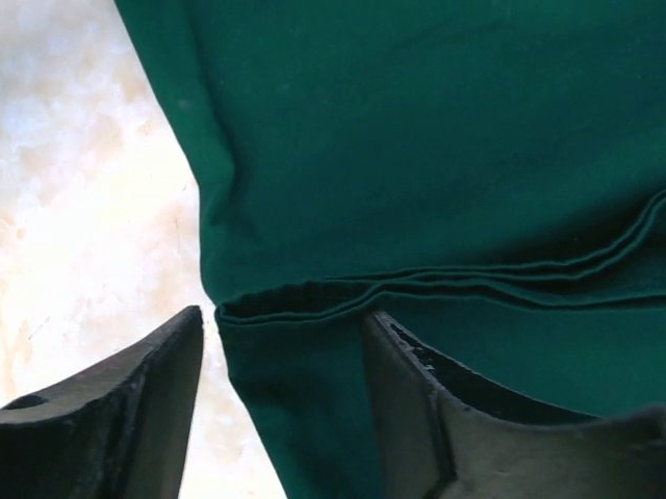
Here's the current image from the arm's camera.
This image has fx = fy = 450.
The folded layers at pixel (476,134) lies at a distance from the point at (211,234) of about 12.1 centimeters.
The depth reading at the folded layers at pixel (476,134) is 18.7 centimeters.
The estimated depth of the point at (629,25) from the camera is 18.8 centimeters.
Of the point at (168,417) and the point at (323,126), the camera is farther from the point at (323,126).
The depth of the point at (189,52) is 23.4 centimeters.
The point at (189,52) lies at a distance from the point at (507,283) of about 19.4 centimeters.
